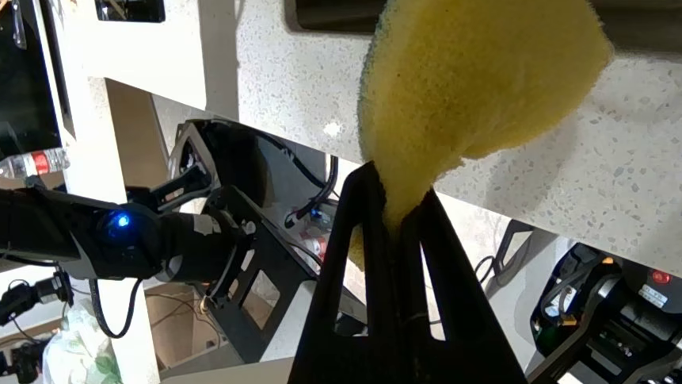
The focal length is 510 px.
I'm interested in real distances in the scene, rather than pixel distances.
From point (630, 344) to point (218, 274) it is 0.741m.
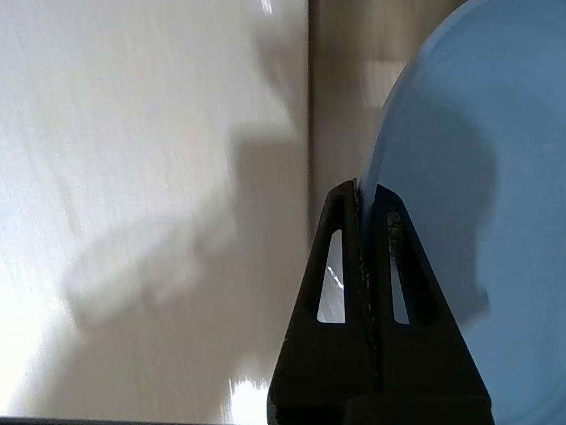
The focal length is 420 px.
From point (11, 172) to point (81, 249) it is 0.066m.
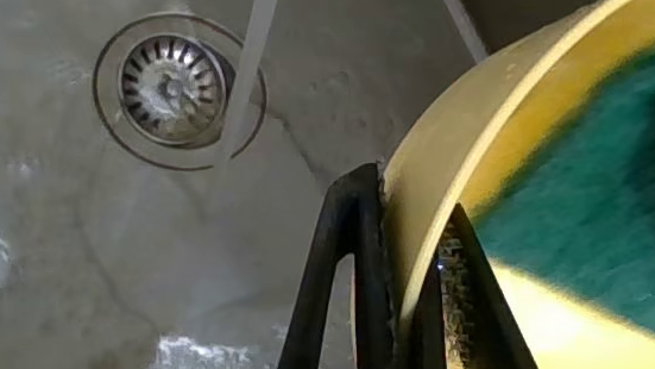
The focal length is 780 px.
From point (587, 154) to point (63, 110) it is 0.380m.
